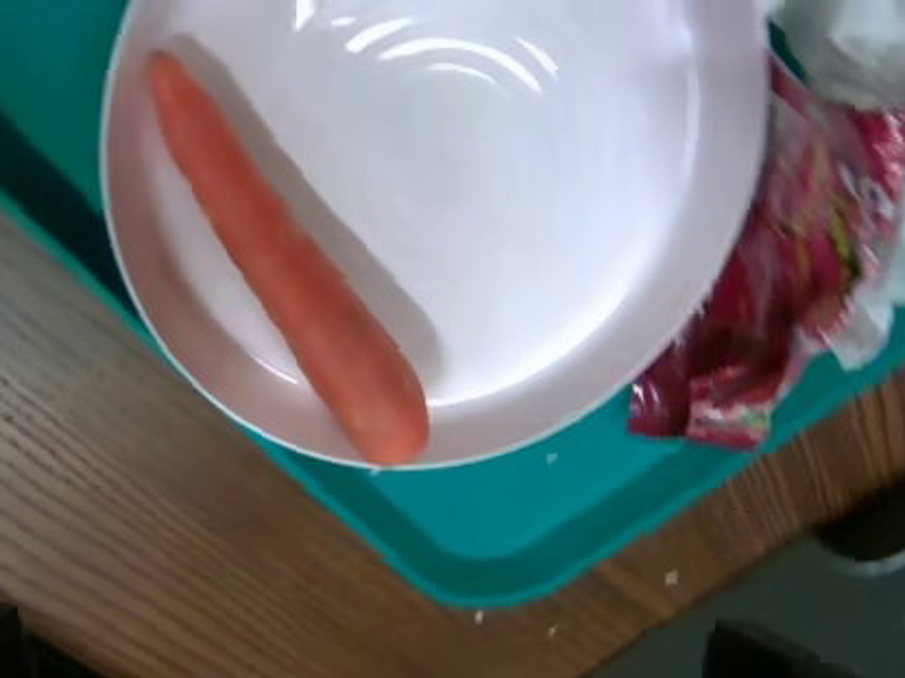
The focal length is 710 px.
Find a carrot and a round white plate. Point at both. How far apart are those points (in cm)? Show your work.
Carrot: at (358, 371), depth ~ 20.6 cm
Round white plate: at (504, 142), depth ~ 21.1 cm
Offset in the image plane ~ 8.1 cm
Depth offset = 21.1 - 20.6 = 0.5 cm
Total distance = sqrt(offset in the image plane**2 + depth offset**2) = sqrt(8.1**2 + 0.5**2) = 8.1 cm
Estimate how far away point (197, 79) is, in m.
0.185
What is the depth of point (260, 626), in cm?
29.7
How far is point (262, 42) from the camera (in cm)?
18.4
